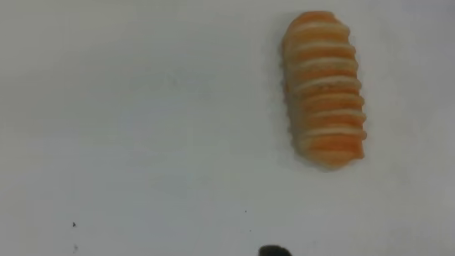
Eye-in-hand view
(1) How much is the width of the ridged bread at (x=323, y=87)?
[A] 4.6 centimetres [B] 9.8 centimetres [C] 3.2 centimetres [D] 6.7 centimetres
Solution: [D] 6.7 centimetres
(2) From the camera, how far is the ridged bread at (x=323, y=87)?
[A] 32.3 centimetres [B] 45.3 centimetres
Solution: [B] 45.3 centimetres
